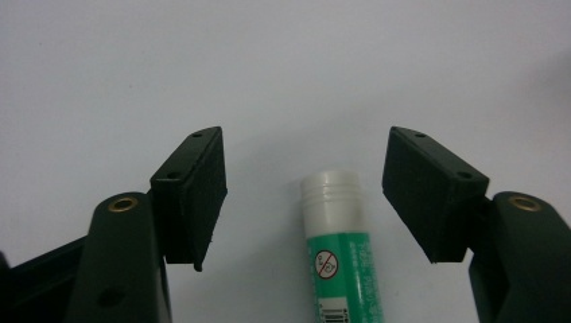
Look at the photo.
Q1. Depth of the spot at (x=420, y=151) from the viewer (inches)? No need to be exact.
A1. 3

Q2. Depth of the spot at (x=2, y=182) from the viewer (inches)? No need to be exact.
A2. 6

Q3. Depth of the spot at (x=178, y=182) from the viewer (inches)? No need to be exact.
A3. 3

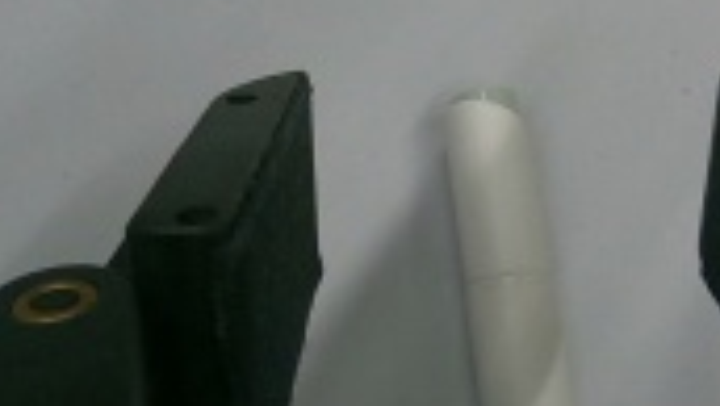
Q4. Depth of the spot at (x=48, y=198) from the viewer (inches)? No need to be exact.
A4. 5

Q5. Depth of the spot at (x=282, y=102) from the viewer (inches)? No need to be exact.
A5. 4

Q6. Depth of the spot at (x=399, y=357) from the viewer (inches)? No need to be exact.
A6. 5

